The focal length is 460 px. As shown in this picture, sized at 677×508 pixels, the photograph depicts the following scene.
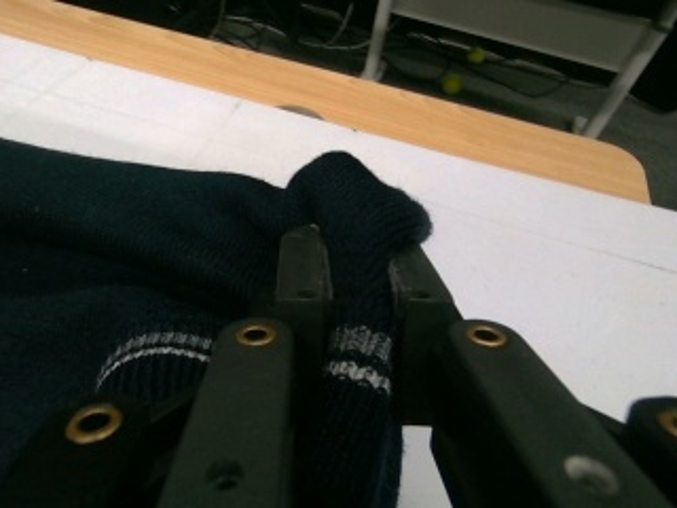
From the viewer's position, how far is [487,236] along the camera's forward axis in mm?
249

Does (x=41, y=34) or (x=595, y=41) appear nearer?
(x=41, y=34)

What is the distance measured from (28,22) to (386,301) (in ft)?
1.45

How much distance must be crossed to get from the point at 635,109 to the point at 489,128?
1.68 meters

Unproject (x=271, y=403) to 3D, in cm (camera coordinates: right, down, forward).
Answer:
(-0.9, 1.9, 5.9)

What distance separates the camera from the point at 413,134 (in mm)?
332

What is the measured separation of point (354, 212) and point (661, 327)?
191mm

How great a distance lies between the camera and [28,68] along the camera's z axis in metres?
0.30

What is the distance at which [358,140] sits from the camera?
289 mm

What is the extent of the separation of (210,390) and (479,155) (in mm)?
300

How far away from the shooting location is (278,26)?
1603 millimetres

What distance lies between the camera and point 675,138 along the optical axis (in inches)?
62.37

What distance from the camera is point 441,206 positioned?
0.26m

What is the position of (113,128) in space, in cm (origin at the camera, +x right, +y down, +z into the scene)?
(-13.7, -7.7, 27.0)

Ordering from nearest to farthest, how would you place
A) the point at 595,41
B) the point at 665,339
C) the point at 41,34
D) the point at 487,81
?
the point at 665,339 < the point at 41,34 < the point at 595,41 < the point at 487,81

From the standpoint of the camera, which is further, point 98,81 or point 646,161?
point 646,161

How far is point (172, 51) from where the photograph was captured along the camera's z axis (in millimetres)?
368
